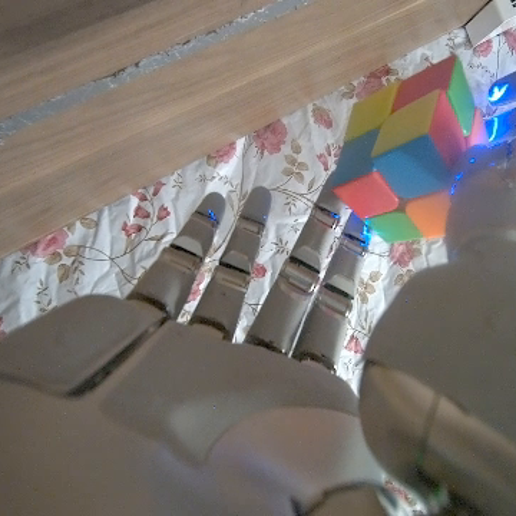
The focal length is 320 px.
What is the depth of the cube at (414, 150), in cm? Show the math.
Physical span: about 3.4 cm
Edges: (375, 167), (460, 131)
Span in pixels = sqrt((460 - 375)^2 + (167 - 131)^2) = 92 px
Distance = focal length * physical span / span in pixels = 320 * 3.4 / 92 = 11.8 cm
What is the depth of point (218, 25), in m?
0.254
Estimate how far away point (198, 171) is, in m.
0.511
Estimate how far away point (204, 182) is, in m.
0.513
